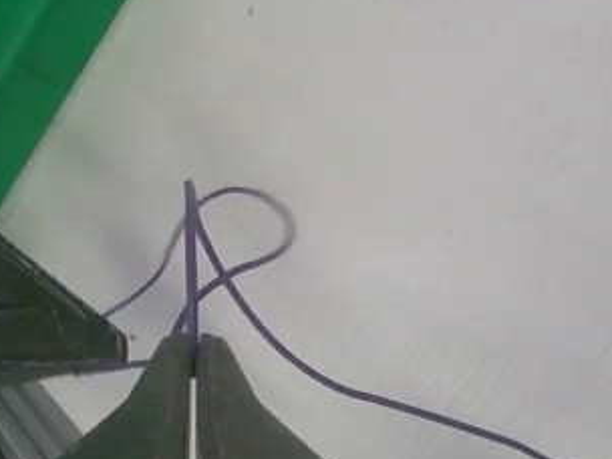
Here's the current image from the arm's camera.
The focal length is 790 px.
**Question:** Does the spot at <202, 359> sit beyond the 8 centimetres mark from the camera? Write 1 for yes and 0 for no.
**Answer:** 1

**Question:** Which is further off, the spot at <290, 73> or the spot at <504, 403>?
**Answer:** the spot at <290, 73>

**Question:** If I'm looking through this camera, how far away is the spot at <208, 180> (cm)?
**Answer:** about 47.5 centimetres

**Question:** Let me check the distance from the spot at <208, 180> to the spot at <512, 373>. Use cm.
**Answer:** about 21.4 centimetres

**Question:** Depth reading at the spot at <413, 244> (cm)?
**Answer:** about 39.8 centimetres

